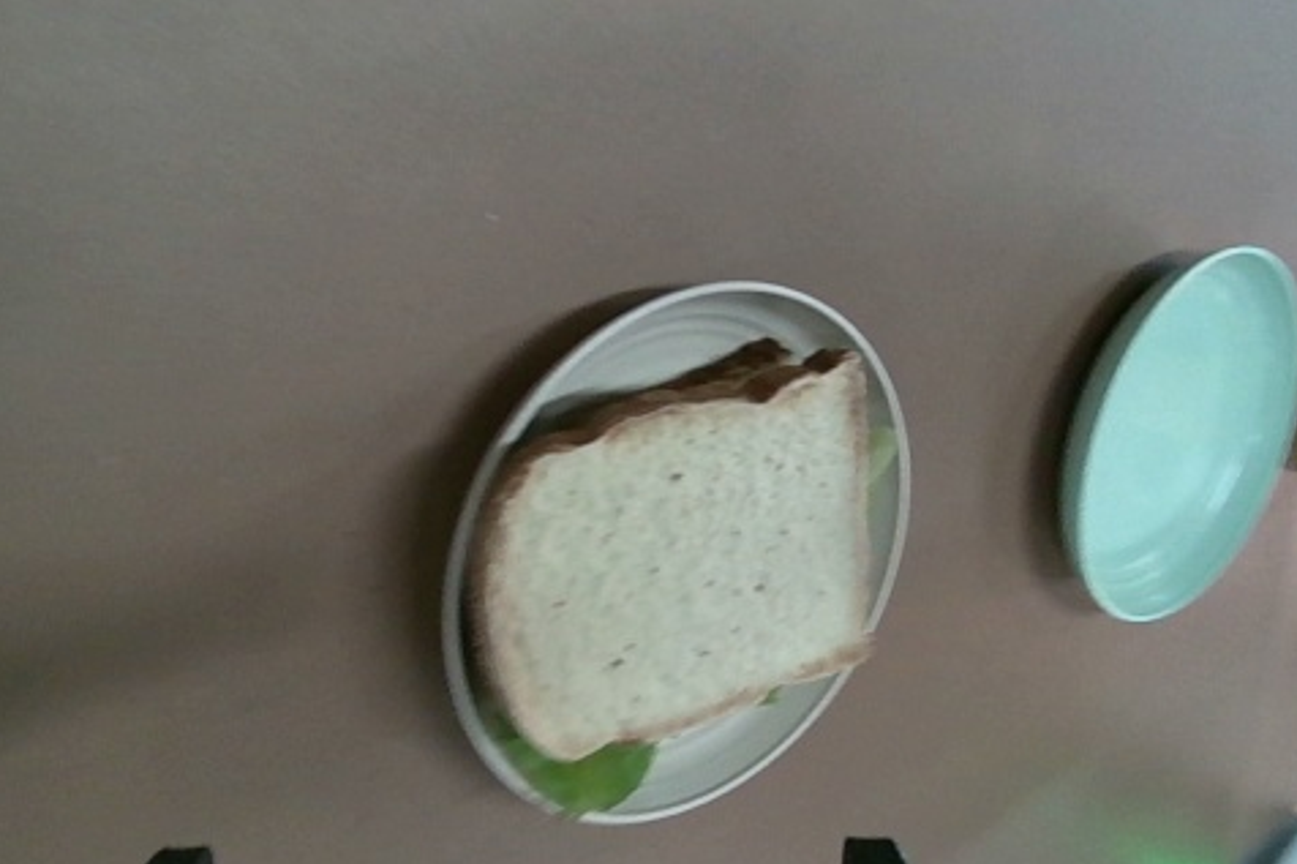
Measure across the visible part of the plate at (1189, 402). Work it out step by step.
Real size: about 19.6 cm
Edge pixels: (1104, 608), (1260, 251)
Apparent size = sqrt((1260 - 1104)^2 + (608 - 251)^2) = 390 px
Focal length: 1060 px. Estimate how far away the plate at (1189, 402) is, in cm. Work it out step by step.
Depth = focal length * real size / apparent size = 1060 * 19.6 / 390 = 53.3 cm
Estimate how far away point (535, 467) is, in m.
0.327
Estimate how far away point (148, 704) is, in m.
0.298
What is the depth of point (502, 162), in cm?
31.4
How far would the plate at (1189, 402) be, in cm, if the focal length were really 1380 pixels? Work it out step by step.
Depth = focal length * real size / apparent size = 1380 * 19.6 / 390 = 69.4 cm
